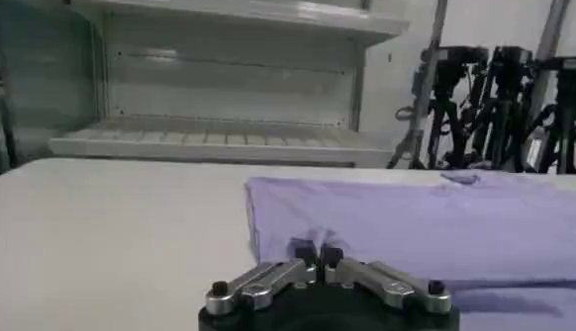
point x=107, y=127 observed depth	996 millimeters
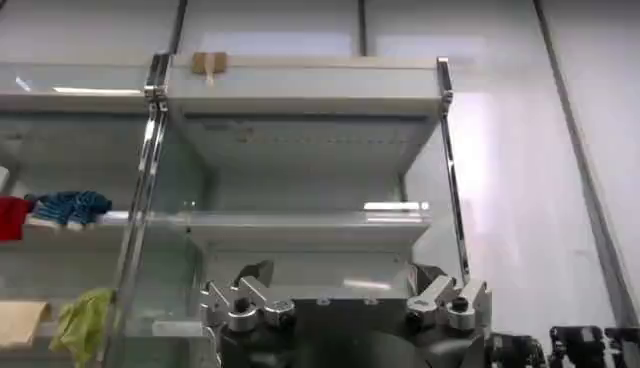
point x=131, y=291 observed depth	909 millimeters
